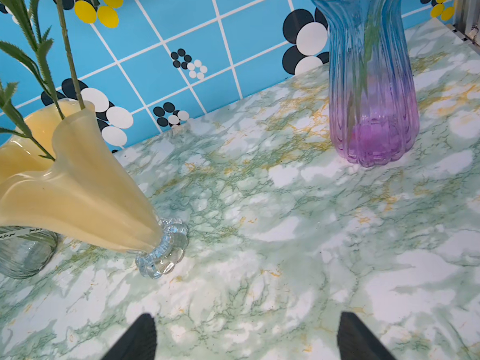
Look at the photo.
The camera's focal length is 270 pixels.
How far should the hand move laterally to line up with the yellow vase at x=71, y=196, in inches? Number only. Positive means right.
-6.4

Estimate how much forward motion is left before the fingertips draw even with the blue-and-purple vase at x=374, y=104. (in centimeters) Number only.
24.5

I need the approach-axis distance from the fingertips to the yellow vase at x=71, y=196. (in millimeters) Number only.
159

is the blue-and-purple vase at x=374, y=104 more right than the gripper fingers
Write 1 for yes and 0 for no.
1

